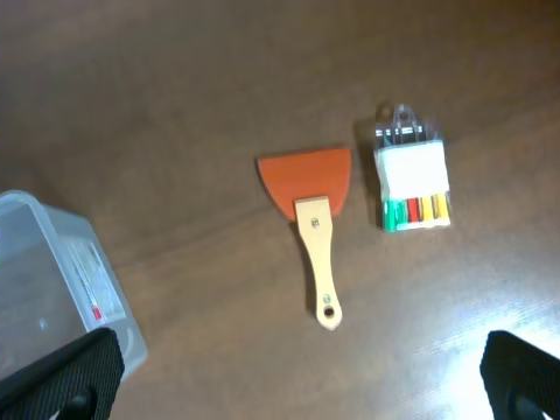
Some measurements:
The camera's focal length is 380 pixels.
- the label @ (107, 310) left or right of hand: left
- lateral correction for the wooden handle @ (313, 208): right
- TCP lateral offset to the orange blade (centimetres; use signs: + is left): -1
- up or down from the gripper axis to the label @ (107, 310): down
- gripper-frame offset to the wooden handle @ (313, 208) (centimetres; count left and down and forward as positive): [-1, 9, 28]
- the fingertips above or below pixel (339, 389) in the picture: above
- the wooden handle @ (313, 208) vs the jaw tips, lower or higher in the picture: higher
